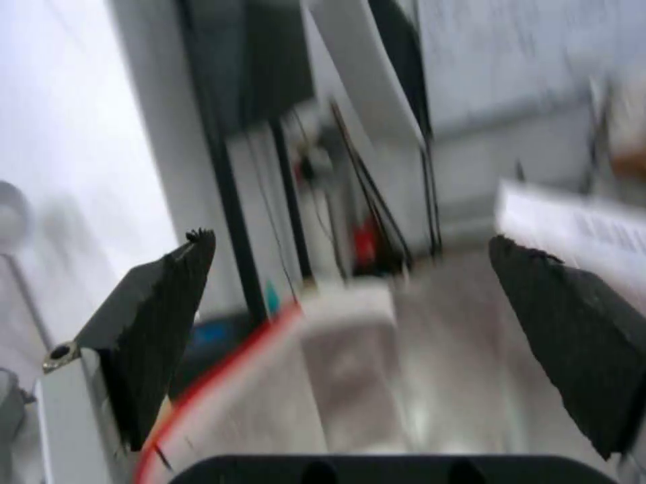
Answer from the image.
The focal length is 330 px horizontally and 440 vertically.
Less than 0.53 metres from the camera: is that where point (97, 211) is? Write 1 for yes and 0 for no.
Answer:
0
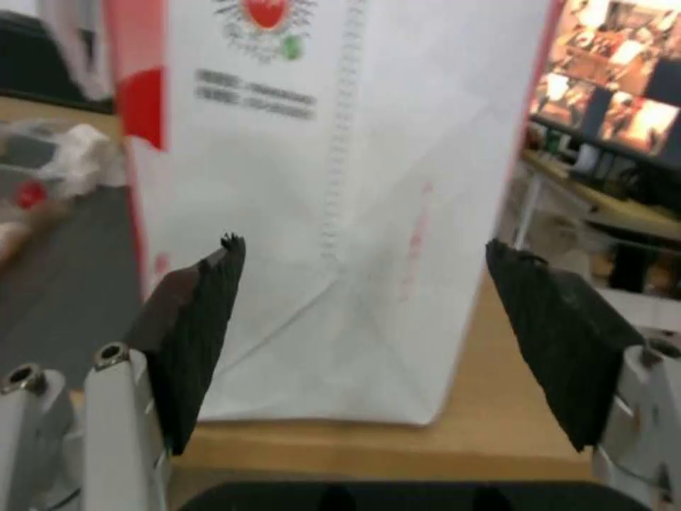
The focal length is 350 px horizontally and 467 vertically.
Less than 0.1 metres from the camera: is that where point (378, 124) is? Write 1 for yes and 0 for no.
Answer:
0
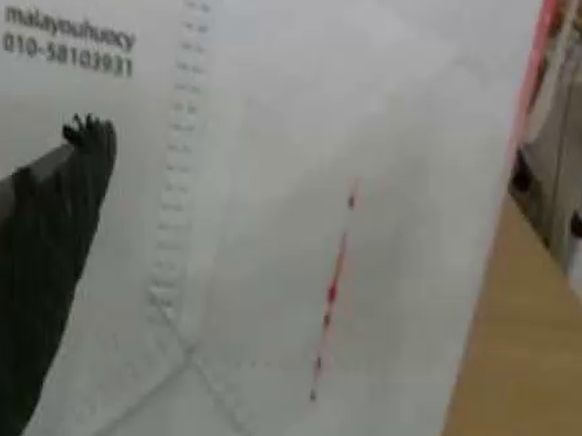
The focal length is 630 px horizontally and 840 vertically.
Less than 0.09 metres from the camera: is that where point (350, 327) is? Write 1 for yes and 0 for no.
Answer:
0
